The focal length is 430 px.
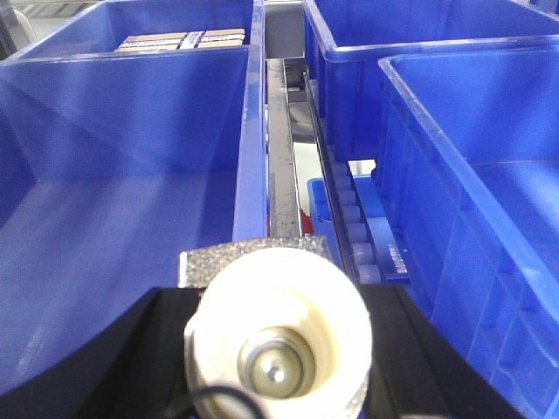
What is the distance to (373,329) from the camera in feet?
0.29

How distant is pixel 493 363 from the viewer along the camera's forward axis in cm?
27.1

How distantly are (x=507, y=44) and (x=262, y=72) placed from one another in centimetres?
29.8

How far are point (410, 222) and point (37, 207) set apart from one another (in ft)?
1.56

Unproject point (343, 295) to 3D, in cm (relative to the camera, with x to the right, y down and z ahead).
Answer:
(1.5, 2.2, 8.8)

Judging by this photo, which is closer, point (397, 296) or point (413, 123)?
point (397, 296)

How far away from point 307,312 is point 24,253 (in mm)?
517

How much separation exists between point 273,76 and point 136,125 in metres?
0.37

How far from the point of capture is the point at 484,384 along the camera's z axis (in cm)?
7.4

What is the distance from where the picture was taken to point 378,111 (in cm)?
57.1

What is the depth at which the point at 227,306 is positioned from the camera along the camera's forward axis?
0.287ft

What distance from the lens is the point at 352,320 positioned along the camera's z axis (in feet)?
0.28

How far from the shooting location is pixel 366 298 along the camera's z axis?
0.320ft

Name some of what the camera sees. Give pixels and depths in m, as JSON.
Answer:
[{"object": "valve", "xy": [279, 349], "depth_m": 0.089}]

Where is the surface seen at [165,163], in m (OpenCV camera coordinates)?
(-0.147, -0.037, 0.615)

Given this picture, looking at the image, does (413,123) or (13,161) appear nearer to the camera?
(413,123)

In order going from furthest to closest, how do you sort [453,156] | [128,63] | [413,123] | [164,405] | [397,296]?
[128,63]
[413,123]
[453,156]
[397,296]
[164,405]

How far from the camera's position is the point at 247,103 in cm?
40.5
